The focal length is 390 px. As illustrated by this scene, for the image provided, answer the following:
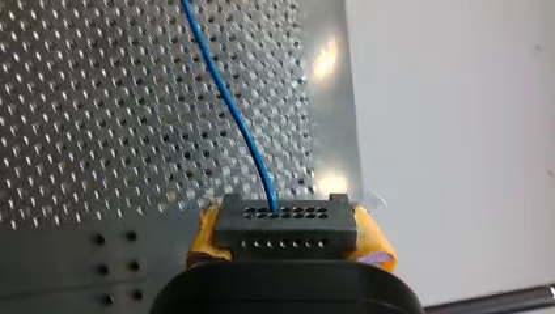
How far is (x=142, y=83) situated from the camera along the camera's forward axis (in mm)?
407

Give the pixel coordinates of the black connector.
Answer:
(286,226)

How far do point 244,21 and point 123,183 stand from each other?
21.3 centimetres

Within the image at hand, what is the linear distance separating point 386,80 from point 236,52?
17.8 cm

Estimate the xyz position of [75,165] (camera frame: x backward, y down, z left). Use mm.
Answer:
(-396, -3, 204)

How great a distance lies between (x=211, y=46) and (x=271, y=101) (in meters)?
0.086

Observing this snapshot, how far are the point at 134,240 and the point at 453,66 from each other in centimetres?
41.5

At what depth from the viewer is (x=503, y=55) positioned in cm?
48.8

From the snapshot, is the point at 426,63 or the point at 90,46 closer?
the point at 90,46

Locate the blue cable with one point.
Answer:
(225,98)

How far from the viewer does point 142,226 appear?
40.6 centimetres

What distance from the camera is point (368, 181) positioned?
0.462 m

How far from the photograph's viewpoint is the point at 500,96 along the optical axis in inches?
19.23

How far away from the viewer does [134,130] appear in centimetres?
40.7

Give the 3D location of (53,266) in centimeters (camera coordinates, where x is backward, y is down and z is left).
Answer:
(-39.2, 9.7, 22.4)

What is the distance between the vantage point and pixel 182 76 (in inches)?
16.28

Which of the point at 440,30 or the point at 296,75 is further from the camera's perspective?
the point at 440,30

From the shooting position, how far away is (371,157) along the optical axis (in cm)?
46.2
